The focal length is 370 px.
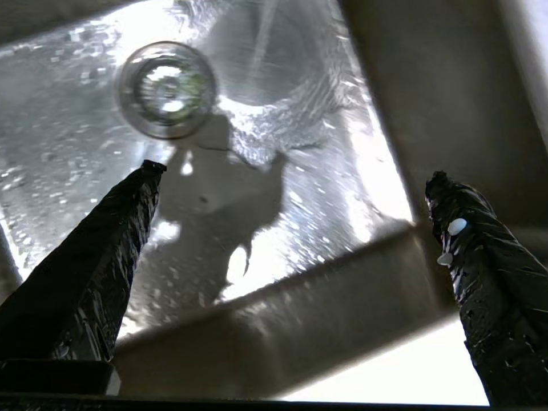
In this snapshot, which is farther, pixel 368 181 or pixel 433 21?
pixel 368 181

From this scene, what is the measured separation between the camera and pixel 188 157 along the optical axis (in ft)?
1.492

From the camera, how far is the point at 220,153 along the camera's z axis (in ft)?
1.509

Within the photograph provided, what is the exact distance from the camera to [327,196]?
0.477 meters

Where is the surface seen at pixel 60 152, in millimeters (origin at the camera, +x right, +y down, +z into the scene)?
(-254, -63, 431)

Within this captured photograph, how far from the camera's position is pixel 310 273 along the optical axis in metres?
0.475

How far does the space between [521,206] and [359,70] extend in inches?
9.57

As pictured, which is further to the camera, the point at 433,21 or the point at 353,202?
the point at 353,202

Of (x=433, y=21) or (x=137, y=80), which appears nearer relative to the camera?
(x=433, y=21)

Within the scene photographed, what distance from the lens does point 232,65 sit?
17.99 inches

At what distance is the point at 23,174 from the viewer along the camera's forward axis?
425mm

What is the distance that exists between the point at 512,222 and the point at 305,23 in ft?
1.056

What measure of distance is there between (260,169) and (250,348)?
8.66 inches

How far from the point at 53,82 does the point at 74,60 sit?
1.39 inches

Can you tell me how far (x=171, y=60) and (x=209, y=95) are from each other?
0.060 metres

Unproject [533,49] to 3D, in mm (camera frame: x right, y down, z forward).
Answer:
(184, -110, 275)

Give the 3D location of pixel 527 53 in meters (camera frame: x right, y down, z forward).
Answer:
(0.180, -0.108, 0.276)

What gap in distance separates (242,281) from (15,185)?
0.966 ft

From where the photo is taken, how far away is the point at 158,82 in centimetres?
44.5

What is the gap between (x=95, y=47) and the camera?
0.431 meters

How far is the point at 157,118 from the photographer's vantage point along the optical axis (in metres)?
0.447
